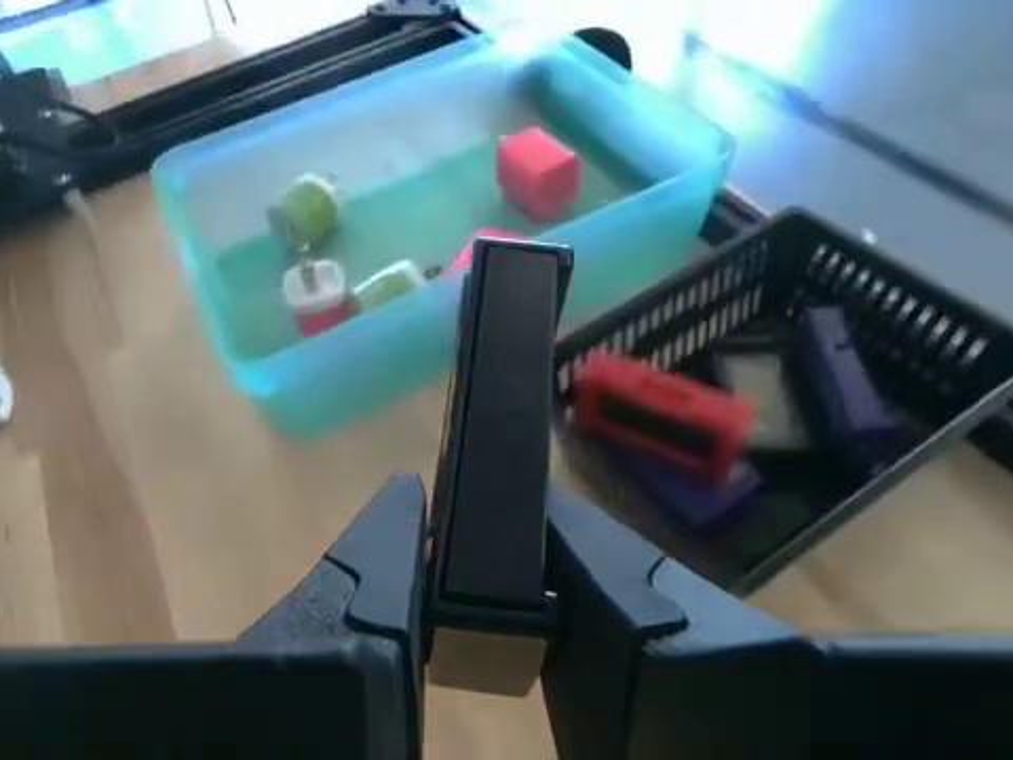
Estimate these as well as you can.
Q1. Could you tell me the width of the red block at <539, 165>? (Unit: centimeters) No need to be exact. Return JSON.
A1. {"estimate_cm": 5}

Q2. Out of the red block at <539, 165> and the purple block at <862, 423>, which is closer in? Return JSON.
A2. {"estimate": "purple block"}

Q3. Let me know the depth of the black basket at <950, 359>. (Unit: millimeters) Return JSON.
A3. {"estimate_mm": 262}

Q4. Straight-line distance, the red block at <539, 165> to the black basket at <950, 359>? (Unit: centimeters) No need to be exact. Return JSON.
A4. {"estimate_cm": 21}

